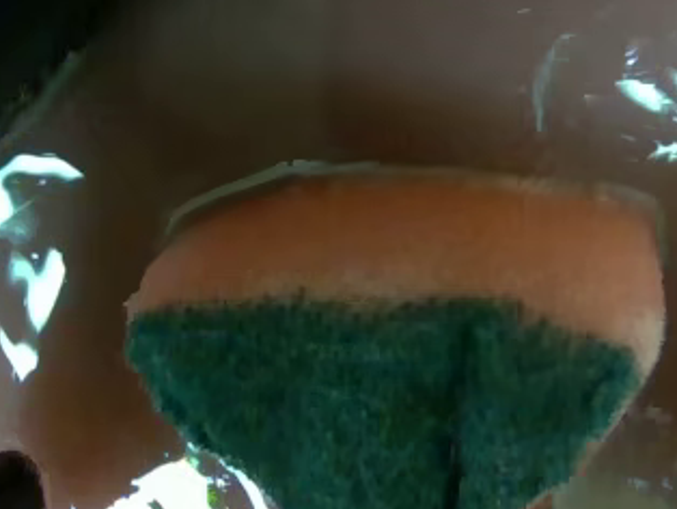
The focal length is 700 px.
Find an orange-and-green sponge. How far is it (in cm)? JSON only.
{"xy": [402, 374], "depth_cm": 7.3}
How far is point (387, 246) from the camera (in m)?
0.073
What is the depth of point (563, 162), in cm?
8.2
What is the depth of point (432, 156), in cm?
8.2
